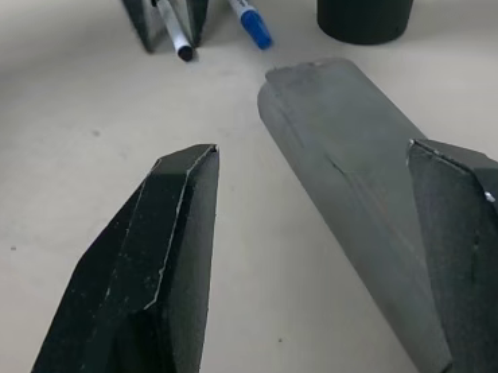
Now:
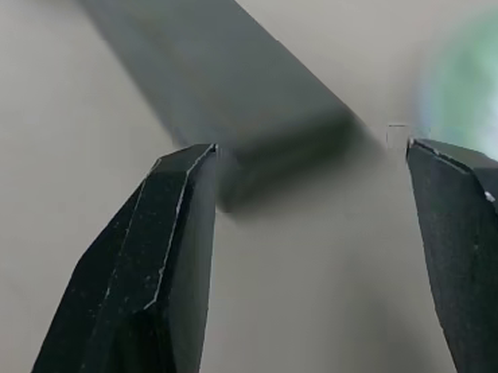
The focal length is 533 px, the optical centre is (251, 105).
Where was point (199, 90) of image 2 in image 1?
[405, 250]
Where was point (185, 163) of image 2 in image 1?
on the gripper
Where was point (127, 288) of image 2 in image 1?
on the gripper
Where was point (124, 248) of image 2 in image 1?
on the gripper
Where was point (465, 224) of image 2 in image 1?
on the gripper
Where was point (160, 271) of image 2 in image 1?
on the gripper
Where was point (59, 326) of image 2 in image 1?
on the gripper
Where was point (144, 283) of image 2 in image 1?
on the gripper
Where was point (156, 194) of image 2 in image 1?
on the gripper
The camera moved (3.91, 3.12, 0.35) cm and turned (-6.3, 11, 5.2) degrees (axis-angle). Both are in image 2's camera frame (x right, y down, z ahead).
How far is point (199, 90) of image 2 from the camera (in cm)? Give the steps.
Match in image 1: (405, 250)
Lens distortion: small
With the camera's turn undone = (405, 250) rotated by (6.3, -11, -5.2) degrees = (306, 175)
Disparity in x = 306 - 199 = 107 px
Pixels from centre = 306 - 251 = 55 px
Depth = (focal length · move right - pixels from centre · move ahead) / disparity = (533 · 3.91 - 55 · 0.35) / 107 = (2084.03 - 19.25) / 107 = 2064.78 / 107 = 19.3 cm
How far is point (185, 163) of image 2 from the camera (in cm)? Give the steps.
Match in image 1: it moves with the camera, so can't triangulate
Depth by eye ≈ 8.6 cm
